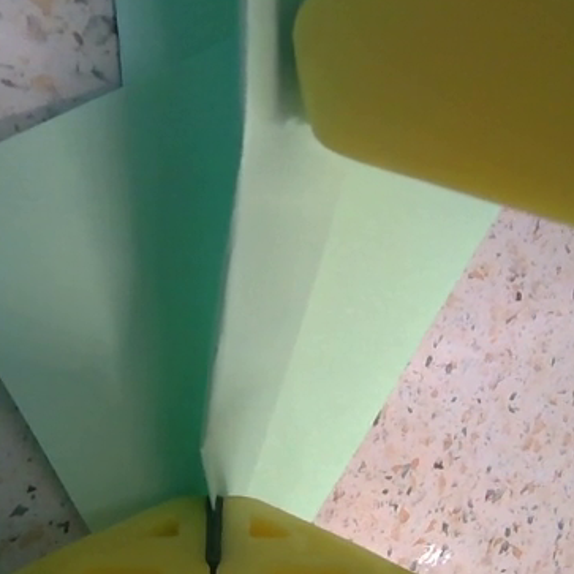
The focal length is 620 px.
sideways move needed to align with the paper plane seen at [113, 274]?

It's 1.4 centimeters left.

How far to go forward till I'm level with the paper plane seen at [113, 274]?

About 0.8 centimeters.

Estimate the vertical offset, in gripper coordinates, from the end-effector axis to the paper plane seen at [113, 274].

It's 3.9 centimeters up.

